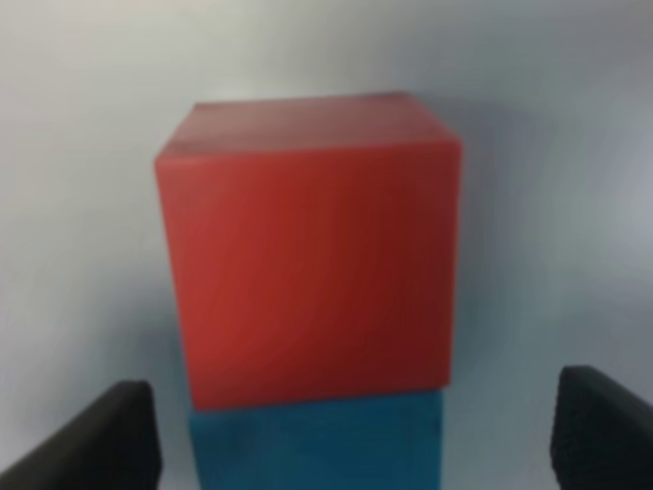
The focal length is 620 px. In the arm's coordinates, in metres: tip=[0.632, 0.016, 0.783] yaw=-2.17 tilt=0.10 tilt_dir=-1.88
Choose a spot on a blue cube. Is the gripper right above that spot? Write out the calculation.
Blue cube: at (317, 444)
Going straight down, the gripper lands at: (341, 400)
Error right in the image ≈ -0.008 m
Error up in the image ≈ 0.006 m, after correcting for the viewing angle (in raw pixels, the point is below the landing spot)
Image right, in the arm's axes = (cos(yaw), sin(yaw)) = (cos(-2.17), sin(-2.17)) = (-0.564, -0.826)
Image up, in the arm's axes = (-sin(yaw), cos(yaw)) = (0.826, -0.564)
Move = error right · image right + error up · image up = -0.008 · (-0.564, -0.826) + 0.006 · (0.826, -0.564) = (0.009, 0.003) m
New position = tip + move = (0.632, 0.016) + (0.009, 0.003) = (0.641, 0.019) m
Distance to move = √(0.009² + 0.003²) = 0.009 m
Lined up (within 0.02 m)? 0.009 < 0.02, so yes
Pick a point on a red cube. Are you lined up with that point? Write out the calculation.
Red cube: at (307, 246)
Going straight down, the gripper lands at: (341, 400)
Error right in the image ≈ -0.008 m
Error up in the image ≈ 0.039 m
Image right, in the arm's axes = (cos(yaw), sin(yaw)) = (cos(-2.17), sin(-2.17)) = (-0.564, -0.826)
Image up, in the arm's axes = (-sin(yaw), cos(yaw)) = (0.826, -0.564)
Move = error right · image right + error up · image up = -0.008 · (-0.564, -0.826) + 0.039 · (0.826, -0.564) = (0.037, -0.015) m
New position = tip + move = (0.632, 0.016) + (0.037, -0.015) = (0.669, 0.001) m
Distance to move = √(0.037² + (-0.015)²) = 0.040 m
Lined up (within 0.02 m)? 0.040 ≥ 0.02, so no
